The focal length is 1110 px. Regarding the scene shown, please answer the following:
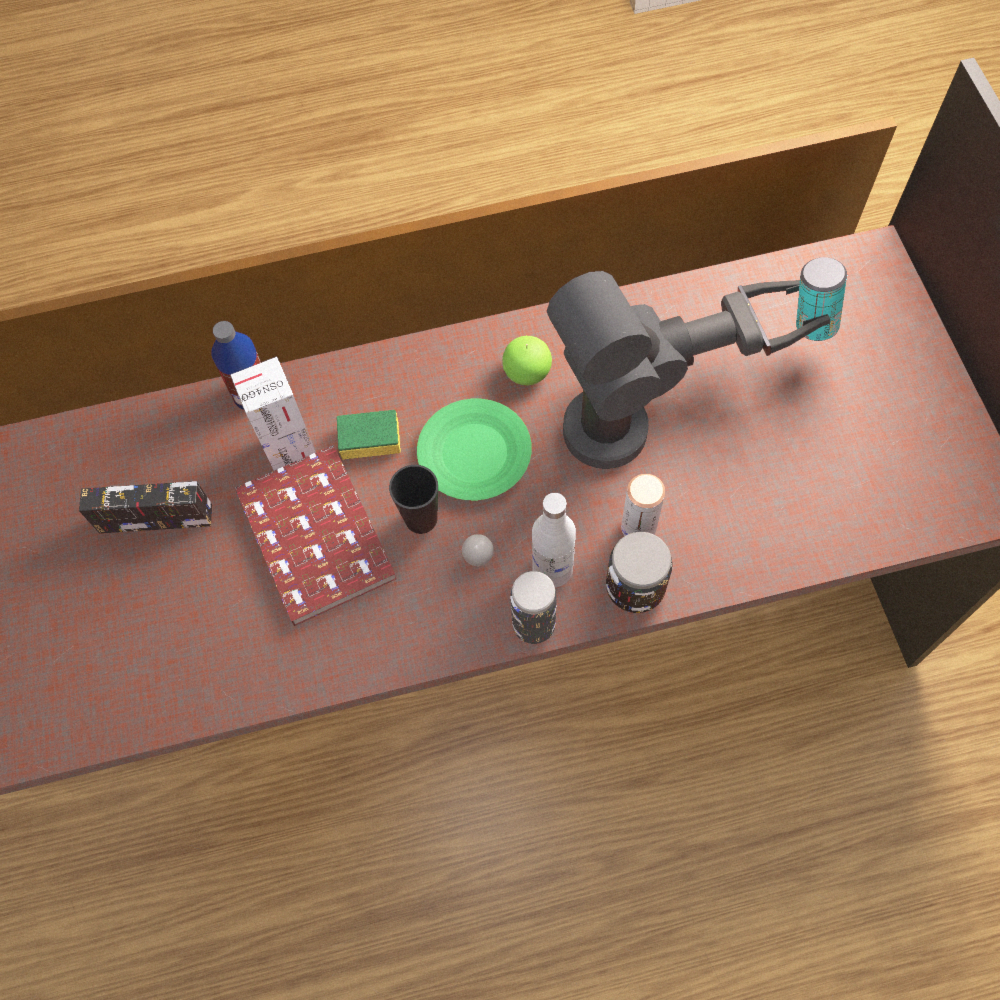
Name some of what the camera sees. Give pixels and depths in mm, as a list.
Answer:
- cup (416, 493): 1660 mm
- can (643, 504): 1536 mm

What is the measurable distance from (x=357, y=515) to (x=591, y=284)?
51.0 cm

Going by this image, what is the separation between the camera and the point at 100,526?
1.667m

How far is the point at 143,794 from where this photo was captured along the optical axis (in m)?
2.209

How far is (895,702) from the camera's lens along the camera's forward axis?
223.9 centimetres

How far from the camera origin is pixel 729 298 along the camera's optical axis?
1668 mm

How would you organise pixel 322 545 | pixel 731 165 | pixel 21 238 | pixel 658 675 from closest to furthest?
pixel 322 545
pixel 731 165
pixel 658 675
pixel 21 238

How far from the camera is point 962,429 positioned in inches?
67.67

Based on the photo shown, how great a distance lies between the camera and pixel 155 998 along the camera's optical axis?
2.050 metres

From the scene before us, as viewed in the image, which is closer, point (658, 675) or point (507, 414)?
point (507, 414)

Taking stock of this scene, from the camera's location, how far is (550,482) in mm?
1703

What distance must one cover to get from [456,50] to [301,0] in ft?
1.613

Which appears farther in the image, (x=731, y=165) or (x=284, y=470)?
(x=731, y=165)

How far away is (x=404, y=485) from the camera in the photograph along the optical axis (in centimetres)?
162.8

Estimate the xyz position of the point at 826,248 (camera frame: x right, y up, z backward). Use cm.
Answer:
(55.3, 42.6, -187.3)

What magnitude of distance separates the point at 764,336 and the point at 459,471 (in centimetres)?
50.1

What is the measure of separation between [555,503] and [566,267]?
676mm

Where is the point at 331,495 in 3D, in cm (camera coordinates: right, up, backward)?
(-25.6, 0.7, -168.2)
